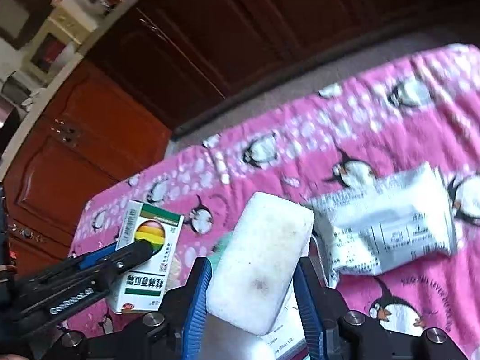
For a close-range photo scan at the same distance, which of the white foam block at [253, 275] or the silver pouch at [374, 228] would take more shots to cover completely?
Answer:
the silver pouch
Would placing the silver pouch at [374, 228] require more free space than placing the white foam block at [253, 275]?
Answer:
yes
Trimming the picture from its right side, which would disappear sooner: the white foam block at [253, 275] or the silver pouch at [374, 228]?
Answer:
the silver pouch
